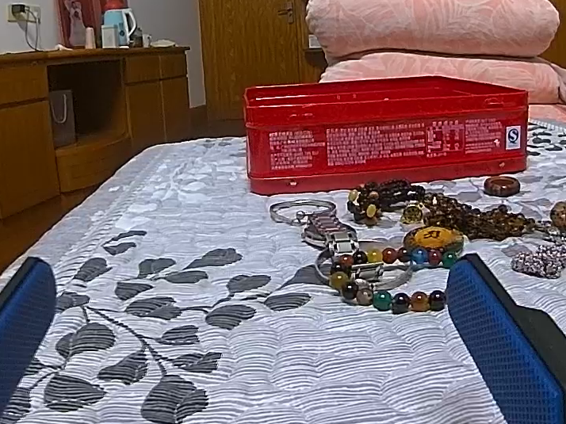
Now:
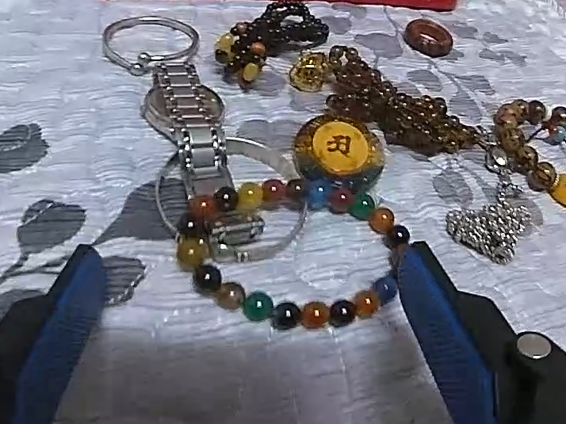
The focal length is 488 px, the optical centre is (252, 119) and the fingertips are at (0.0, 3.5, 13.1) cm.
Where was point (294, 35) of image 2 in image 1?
[401, 198]
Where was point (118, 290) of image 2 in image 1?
[293, 303]
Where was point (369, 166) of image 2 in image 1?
[453, 242]
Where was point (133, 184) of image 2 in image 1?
[300, 266]
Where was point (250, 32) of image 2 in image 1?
[368, 188]
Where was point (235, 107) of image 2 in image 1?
[364, 234]
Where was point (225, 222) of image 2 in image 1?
[359, 266]
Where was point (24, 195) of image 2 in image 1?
[228, 273]
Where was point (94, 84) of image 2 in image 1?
[268, 231]
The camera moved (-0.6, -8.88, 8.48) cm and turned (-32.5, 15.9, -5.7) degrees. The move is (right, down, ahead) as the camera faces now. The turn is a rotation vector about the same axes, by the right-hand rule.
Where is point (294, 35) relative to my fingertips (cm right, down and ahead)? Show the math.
Same point in image 1: (401, 198)
Lens distortion: small
Without the rotation = (401, 198) rotated by (32.5, -15.9, 5.7) degrees = (269, -81)
Parallax in y = -81 - 35 = -116 px
Pixels from centre = -81 - 119 = -200 px
Depth = (focal length × move down - pixels from centre × move ahead) / parallax = (488 × (-8.88) - (-200) × 8.48) / (-116) = (-4333.44 - (-1696)) / (-116) = -2637.44 / (-116) = 22.7 cm
Right of the camera = (x - centre x) × depth / focal length = (294 - 252) × 22.7 / 488 = 2.0 cm
Down from the camera = (y - centre y) × depth / focal length = (35 - 119) × 22.7 / 488 = -3.9 cm
Offset = (right, down, depth) - fingertips = (2.0, -3.9, 22.7) - (0.0, 3.5, 13.1) = (2.0, -7.4, 9.6) cm
Between the fingers? no
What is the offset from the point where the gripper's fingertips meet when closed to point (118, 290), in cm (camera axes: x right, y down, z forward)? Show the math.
Same point in image 1: (293, 303)
Lens distortion: significant, but it mostly cancels in the depth
Without the rotation = (293, 303) rotated by (32.5, -15.9, 5.7) degrees = (150, 12)
Parallax in y = 12 - 290 = -278 px
Pixels from centre = 12 - 119 = -107 px
Depth = (focal length × move down - pixels from centre × move ahead) / parallax = (488 × (-8.88) - (-107) × 8.48) / (-278) = (-4333.44 - (-907.36)) / (-278) = -3426.08 / (-278) = 12.3 cm
Right of the camera ≈ -3.6 cm
Down from the camera ≈ 4.6 cm
Offset = (right, down, depth) - fingertips = (-3.6, 4.6, 12.3) - (0.0, 3.5, 13.1) = (-3.6, 1.1, -0.8) cm
Between the fingers? maybe
